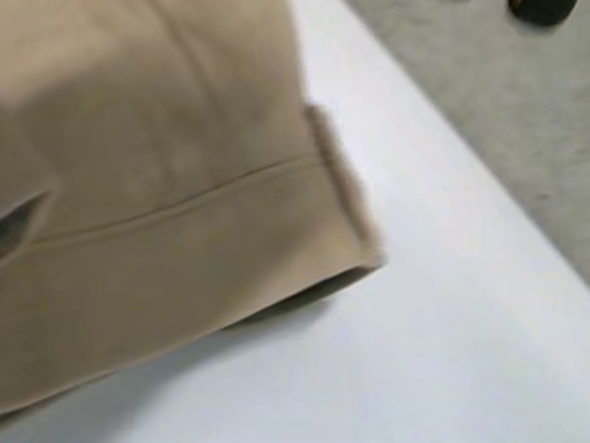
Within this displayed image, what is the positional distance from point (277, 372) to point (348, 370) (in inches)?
1.61

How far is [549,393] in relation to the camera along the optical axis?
1.338 feet

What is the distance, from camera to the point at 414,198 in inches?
17.26

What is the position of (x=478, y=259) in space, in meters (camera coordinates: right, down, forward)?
(0.108, 0.022, 0.453)

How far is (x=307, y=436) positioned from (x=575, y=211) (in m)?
0.398

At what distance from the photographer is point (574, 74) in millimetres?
547

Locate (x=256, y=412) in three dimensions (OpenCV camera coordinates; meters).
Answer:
(-0.012, 0.059, 0.238)

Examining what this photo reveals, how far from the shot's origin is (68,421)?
0.615 feet

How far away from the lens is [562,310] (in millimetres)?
509

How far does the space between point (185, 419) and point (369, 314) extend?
124 millimetres

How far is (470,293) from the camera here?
41.3 cm

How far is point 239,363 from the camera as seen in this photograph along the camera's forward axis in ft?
0.804

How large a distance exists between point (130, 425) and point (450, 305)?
8.69 inches

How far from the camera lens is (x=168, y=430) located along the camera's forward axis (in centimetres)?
20.8

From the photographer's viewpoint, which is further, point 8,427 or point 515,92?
point 515,92

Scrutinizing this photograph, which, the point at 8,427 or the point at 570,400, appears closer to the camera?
the point at 8,427

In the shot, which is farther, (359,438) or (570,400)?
(570,400)

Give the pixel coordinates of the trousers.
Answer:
[106, 141]
